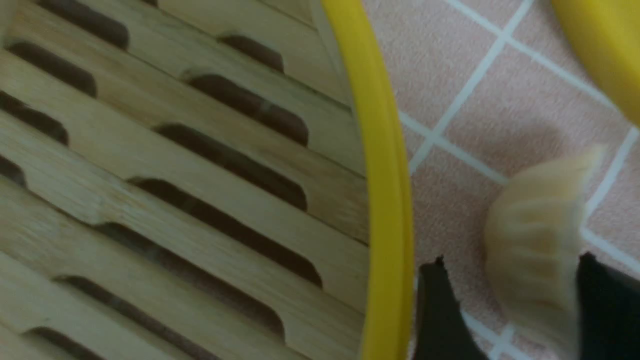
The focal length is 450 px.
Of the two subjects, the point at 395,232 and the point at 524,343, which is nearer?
the point at 395,232

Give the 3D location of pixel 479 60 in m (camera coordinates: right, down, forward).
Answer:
(0.045, -0.039, 0.137)

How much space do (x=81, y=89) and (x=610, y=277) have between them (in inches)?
5.28

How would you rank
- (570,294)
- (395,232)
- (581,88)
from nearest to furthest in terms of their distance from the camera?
(395,232) → (570,294) → (581,88)

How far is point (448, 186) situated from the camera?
131 millimetres

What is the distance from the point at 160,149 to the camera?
11.1cm

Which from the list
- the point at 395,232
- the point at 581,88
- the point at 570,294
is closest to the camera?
the point at 395,232

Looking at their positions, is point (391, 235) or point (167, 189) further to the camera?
point (167, 189)

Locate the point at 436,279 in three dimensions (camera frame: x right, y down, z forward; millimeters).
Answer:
(24, 20, 101)

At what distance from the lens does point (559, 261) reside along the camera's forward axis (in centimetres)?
11.0

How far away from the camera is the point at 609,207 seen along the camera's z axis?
129 mm

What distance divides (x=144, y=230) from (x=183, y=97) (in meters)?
0.034

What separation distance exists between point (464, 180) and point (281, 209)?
0.056 metres

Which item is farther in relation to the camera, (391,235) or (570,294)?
(570,294)

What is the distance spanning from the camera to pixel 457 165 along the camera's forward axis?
132mm

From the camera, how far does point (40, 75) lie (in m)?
0.115

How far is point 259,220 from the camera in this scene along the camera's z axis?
0.356ft

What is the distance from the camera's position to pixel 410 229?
7.8 centimetres

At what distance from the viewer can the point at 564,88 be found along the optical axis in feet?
0.443

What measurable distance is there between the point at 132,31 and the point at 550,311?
126 millimetres

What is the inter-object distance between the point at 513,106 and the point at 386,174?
76 millimetres

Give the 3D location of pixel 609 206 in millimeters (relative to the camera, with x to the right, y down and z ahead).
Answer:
(79, 5, 129)

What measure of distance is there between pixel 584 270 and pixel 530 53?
0.223 feet
